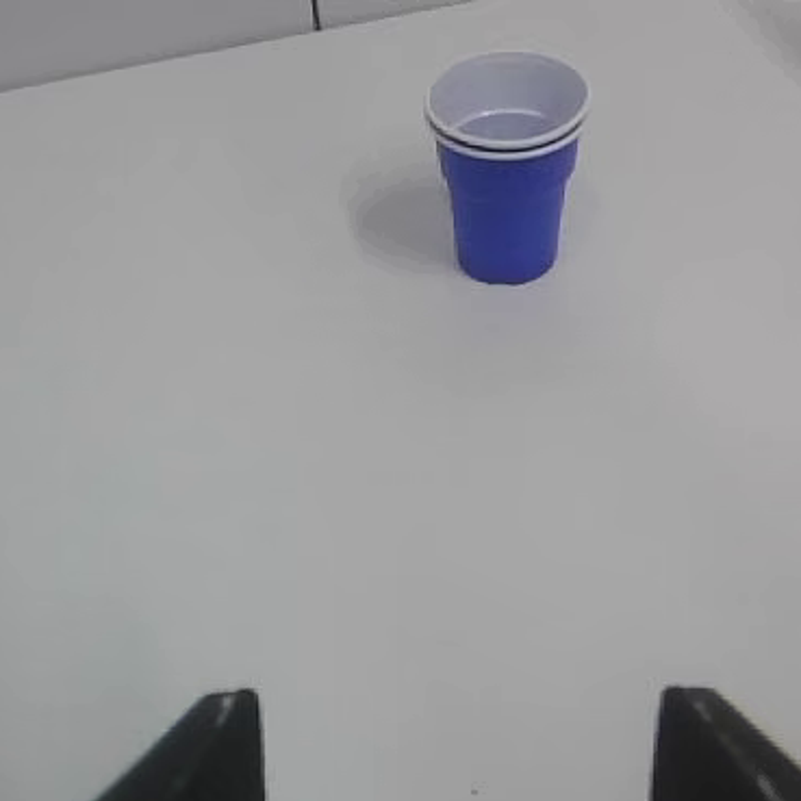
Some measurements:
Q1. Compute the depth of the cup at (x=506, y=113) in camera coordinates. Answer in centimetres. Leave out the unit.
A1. 50.6

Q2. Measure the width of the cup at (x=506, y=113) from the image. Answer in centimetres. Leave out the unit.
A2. 5.9

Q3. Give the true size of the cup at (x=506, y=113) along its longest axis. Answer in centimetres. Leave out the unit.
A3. 10.4

